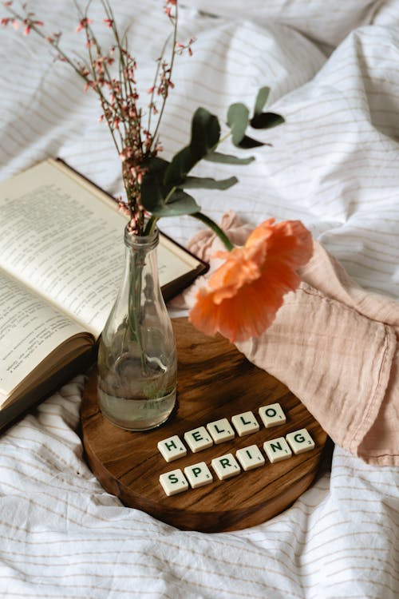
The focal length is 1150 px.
Using depth, how far is the surface at (142,409) from the orange flower seen at (253,281), in millimetres? A rough figure will do.
260
How far from the camera would you say the round wooden board is, in millimetres? A rough figure will do.
1067
is the orange flower seen at (253,281) more distant from the lens than the glass vase
(yes/no)
no
Does the surface at (57,185) appear deeper in the image than the surface at (142,409)? (yes/no)
yes
From where this photo was taken, how far away is the surface at (361,509), in millimetres? A rough figure will do.
1003
